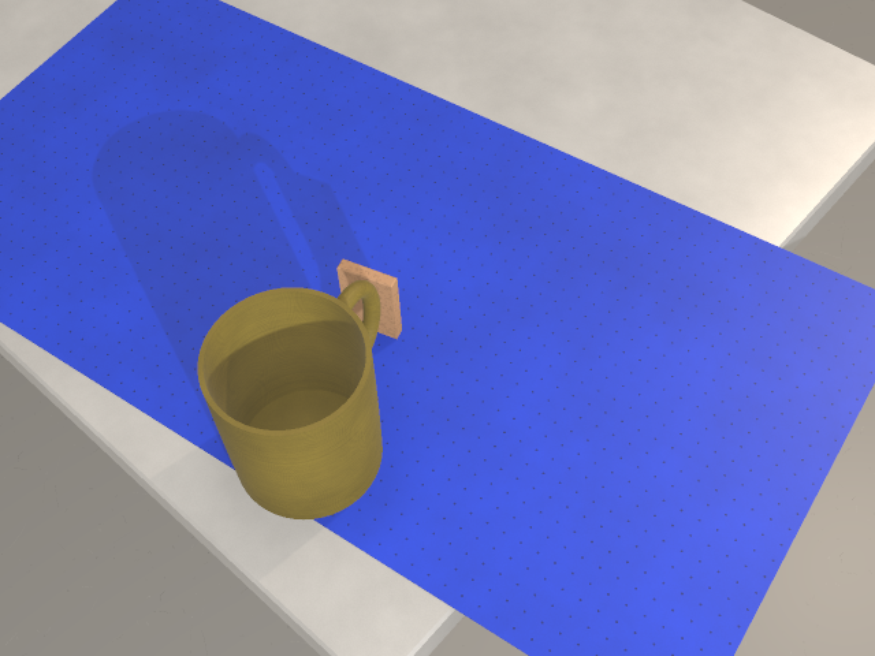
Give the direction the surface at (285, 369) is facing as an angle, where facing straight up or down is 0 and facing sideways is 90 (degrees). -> 89°.
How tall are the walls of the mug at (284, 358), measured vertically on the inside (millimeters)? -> 98 mm.
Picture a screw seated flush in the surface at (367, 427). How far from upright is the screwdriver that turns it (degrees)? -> 89°.
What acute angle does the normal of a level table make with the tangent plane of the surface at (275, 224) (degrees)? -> 90°.
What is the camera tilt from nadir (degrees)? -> 34°.
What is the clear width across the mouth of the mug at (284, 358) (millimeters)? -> 82 mm.
